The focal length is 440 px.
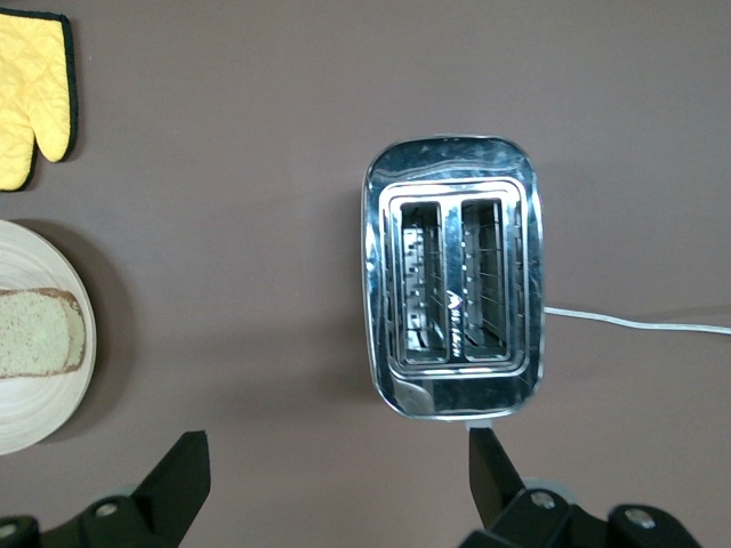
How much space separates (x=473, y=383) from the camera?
383 millimetres

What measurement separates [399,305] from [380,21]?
1.235 feet

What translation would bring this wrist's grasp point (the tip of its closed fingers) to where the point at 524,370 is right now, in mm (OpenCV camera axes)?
(146, 22, 218)

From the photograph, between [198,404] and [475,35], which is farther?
[198,404]

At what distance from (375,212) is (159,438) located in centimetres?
44.6

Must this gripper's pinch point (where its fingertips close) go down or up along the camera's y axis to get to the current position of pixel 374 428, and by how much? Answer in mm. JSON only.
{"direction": "down", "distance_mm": 139}

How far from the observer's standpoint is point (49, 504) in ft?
1.969

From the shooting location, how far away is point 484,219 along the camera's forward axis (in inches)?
16.89

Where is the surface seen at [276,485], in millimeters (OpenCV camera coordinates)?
(-121, 279, 583)

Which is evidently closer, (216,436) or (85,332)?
(85,332)

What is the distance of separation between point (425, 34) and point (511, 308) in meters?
0.365

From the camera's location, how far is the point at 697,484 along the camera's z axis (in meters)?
0.555

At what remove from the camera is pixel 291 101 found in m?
0.554

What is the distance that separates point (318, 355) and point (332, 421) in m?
0.089

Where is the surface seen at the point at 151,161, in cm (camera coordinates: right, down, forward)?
(-28.0, -14.8, 56.7)

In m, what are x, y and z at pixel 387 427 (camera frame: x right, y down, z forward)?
(0.025, 0.197, 0.572)

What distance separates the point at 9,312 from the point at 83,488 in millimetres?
256

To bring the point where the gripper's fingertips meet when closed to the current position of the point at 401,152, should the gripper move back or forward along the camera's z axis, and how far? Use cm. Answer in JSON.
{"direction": "forward", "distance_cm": 21.4}

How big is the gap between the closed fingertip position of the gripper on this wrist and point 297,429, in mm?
445

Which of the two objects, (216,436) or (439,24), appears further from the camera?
(216,436)

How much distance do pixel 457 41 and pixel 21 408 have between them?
2.384 feet

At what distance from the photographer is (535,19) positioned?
1.752 ft

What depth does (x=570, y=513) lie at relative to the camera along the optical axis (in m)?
0.100

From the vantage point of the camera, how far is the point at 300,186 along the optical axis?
1.836 feet

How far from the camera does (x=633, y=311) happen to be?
54.7cm
